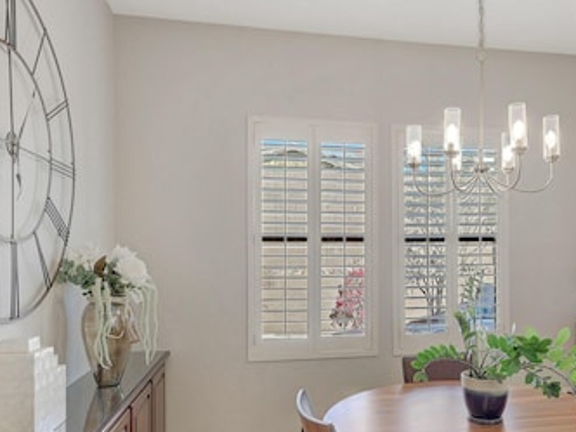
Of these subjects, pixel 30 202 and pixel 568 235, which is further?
pixel 568 235

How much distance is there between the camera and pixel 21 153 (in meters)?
2.24

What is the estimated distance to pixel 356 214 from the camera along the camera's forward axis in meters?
3.70

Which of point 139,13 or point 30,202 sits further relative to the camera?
point 139,13

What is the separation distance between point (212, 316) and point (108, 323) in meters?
1.14

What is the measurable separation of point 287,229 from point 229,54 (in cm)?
127

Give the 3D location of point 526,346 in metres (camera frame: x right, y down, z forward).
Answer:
(0.94, 0.51, 1.88)

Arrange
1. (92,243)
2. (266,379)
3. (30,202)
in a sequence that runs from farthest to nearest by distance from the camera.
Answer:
(266,379) > (92,243) > (30,202)

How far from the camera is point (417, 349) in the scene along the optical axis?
3663mm

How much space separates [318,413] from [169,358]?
3.58ft

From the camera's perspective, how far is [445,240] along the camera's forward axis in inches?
148

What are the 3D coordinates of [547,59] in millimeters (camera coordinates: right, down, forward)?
(2080, -1245, 3980)

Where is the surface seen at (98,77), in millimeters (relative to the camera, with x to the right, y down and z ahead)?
(-1102, -813, 3374)

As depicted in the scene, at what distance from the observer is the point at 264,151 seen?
3725 mm

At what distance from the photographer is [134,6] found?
362 cm

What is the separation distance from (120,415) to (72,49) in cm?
186

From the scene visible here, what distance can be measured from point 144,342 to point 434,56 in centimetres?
288

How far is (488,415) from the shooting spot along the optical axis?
199cm

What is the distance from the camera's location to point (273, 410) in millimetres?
3570

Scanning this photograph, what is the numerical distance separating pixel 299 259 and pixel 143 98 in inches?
59.0

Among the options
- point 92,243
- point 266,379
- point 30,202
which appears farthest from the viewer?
point 266,379

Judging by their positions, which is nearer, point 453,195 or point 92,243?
point 92,243

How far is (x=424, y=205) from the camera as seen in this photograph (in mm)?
3750
